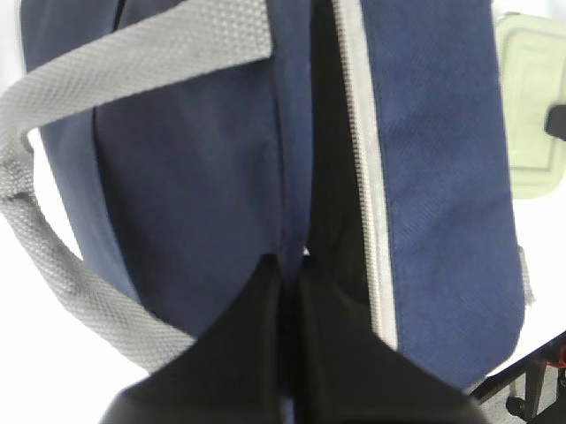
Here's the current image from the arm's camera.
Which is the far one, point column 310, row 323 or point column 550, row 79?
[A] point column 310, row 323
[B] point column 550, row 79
B
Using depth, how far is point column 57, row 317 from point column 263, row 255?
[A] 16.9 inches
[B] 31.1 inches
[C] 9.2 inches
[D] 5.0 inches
C
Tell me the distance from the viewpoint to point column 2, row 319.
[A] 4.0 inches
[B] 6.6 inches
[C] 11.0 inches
C
